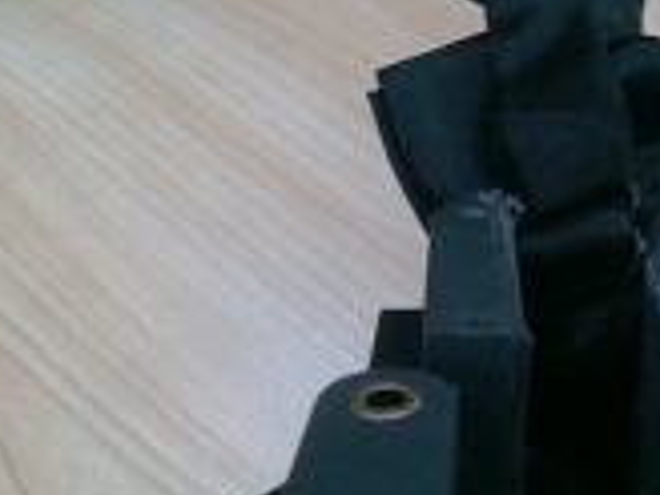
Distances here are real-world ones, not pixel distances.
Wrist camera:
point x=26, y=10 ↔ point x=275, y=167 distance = 11 cm
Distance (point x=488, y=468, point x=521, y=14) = 5 cm
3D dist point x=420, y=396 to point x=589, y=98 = 5 cm
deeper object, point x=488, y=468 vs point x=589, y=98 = point x=589, y=98
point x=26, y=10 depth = 29 cm
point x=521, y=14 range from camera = 10 cm
